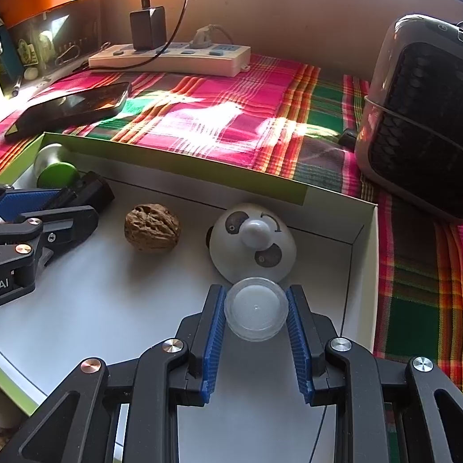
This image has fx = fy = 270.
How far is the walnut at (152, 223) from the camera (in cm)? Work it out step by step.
True size: about 2.5 cm
Endpoints: (152, 203), (152, 253)
Size in pixels = 253 - 203 = 50 px
Depth = focal length * true size / size in pixels = 270 * 2.5 / 50 = 13.5 cm
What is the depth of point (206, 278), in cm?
13.6
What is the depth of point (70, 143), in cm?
15.8
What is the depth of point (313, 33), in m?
0.352
